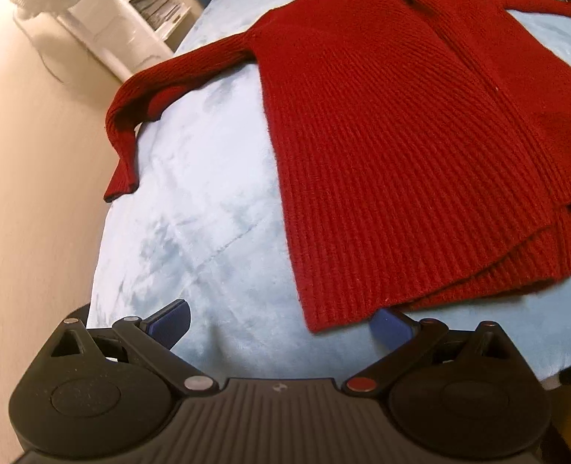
**Question:** At which pixel can you see the light blue blanket, and how far away, in centimetres?
**Answer:** (200,209), 23cm

**Question:** Locate the red ribbed knit cardigan and estimate the distance from the camera (centimetres).
**Answer:** (401,154), 16cm

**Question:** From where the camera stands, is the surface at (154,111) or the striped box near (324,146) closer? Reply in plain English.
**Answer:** I can't answer that: there isn't a striped box in the photo.

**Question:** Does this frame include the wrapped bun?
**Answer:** no

